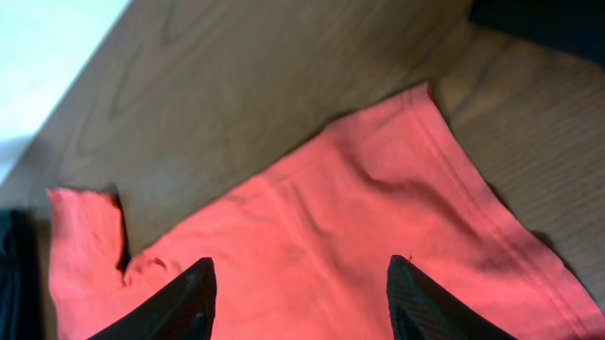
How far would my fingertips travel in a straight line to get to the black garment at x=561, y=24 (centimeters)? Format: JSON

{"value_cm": 20.2}

